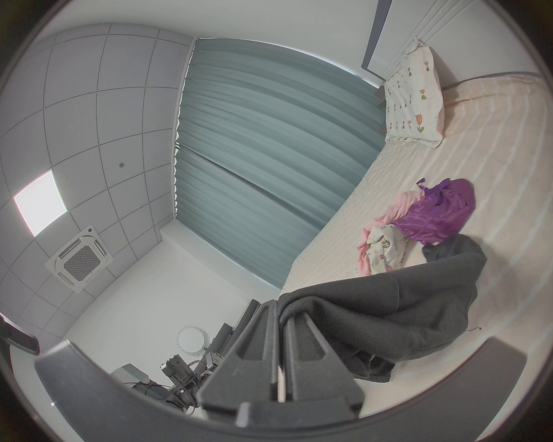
Depth comparison of the spot at pixel <209, 209> and the spot at pixel <194, 97>: the farther is the spot at pixel <209, 209>.
The direct distance between the spot at pixel <208, 182> and the spot at pixel <196, 217> works out to 3.0 feet.
Looking at the spot at pixel <195, 211> and the spot at pixel <400, 217>, what sits nearer the lens is the spot at pixel <400, 217>.
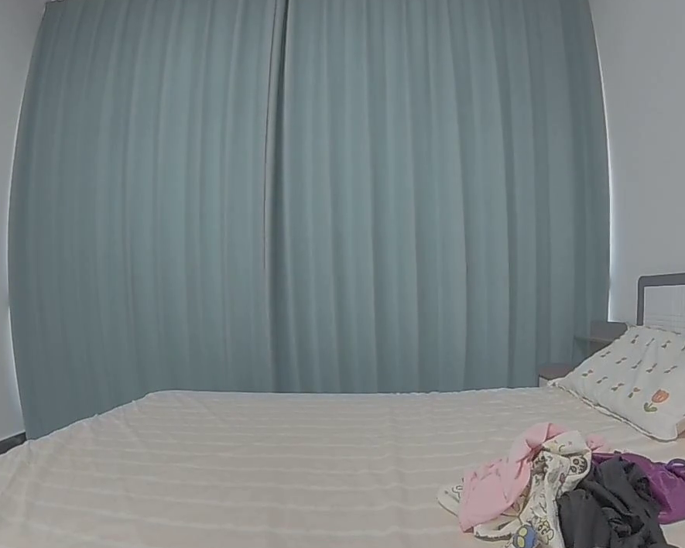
Depth comparison of the spot at pixel <665, 66> and the spot at pixel <88, 267>: the farther is the spot at pixel <88, 267>.
The direct distance between the spot at pixel <191, 460> and the spot at pixel <143, 518> works out to 0.9 feet.
Looking at the spot at pixel <143, 518> and the spot at pixel <318, 194>, what sits nearer the lens is the spot at pixel <143, 518>.
